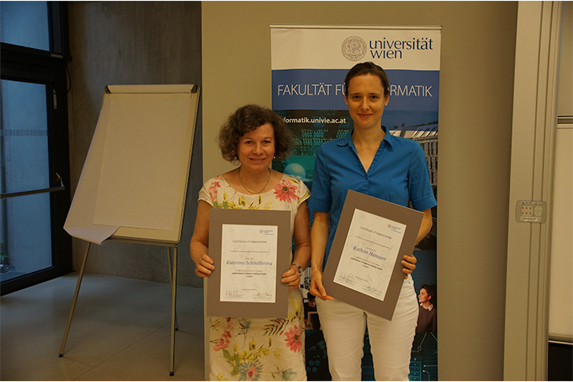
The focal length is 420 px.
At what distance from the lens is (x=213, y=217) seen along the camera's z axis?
161cm

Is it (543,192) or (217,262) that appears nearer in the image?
(217,262)

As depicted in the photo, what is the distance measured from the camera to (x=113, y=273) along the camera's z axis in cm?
542

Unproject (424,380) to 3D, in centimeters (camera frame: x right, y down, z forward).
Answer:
(83, 113, 250)

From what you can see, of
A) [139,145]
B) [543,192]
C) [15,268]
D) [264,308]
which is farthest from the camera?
[15,268]

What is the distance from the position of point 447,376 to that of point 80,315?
11.1ft

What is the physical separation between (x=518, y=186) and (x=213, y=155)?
1876 mm

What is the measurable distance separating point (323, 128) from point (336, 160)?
0.76m

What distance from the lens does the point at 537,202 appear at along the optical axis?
2.38 meters

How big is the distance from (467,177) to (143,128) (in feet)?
7.66

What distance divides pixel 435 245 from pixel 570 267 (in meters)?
0.75

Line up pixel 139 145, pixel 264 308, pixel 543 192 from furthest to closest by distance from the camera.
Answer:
pixel 139 145 > pixel 543 192 > pixel 264 308

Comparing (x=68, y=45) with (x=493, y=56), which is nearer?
(x=493, y=56)

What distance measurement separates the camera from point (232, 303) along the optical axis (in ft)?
5.31

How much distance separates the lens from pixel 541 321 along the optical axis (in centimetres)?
243

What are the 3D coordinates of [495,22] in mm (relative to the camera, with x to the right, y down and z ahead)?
(1267, -1024, 2545)

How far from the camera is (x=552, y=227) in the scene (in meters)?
2.41

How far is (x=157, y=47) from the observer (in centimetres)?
482

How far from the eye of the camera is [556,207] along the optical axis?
7.91 feet

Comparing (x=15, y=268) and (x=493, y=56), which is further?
(x=15, y=268)

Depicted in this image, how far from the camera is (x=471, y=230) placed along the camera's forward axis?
2.65 meters

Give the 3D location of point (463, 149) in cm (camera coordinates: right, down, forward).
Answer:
(111, -26, 262)

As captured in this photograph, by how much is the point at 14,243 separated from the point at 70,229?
7.95ft
